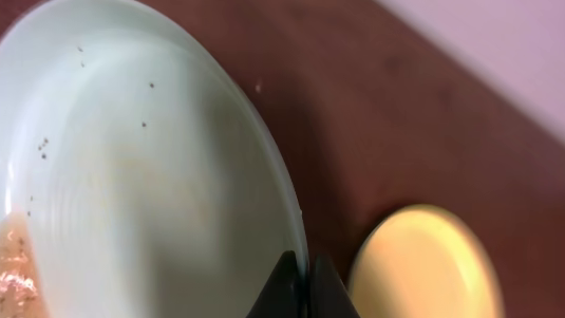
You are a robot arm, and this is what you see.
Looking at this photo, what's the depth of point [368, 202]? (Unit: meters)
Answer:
Roughly 0.352 m.
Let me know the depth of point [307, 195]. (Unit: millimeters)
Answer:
323 mm from the camera.
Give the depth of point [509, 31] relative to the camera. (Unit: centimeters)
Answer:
Point [509, 31] sits about 41.0 cm away.
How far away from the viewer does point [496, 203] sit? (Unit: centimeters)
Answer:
It's about 44.5 cm away.
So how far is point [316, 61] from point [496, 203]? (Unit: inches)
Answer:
Looks like 12.2 in.
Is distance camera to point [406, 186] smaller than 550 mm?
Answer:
yes
